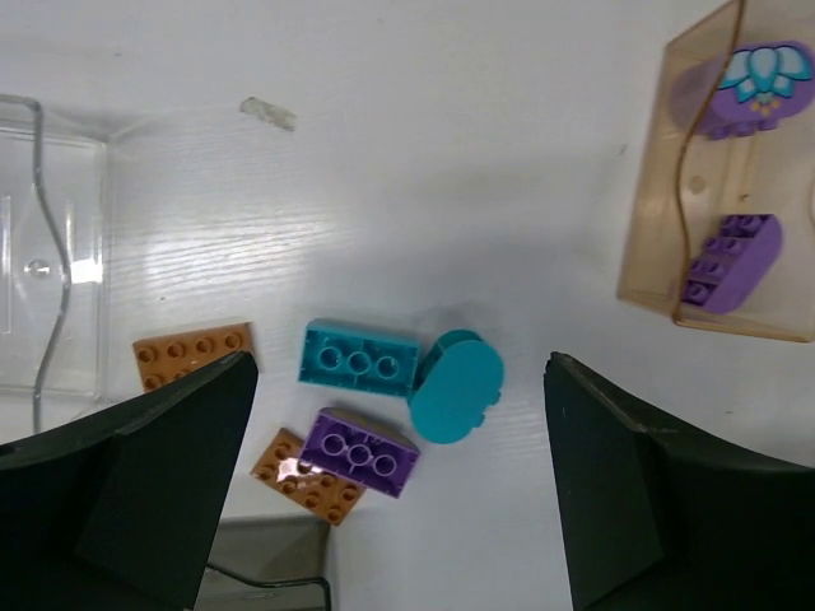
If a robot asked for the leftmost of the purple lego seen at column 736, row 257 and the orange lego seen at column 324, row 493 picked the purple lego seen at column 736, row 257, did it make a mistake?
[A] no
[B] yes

B

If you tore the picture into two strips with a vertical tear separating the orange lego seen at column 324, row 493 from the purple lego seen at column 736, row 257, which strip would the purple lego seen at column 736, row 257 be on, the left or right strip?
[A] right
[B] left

A

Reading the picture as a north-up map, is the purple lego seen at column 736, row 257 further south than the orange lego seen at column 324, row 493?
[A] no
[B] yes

A

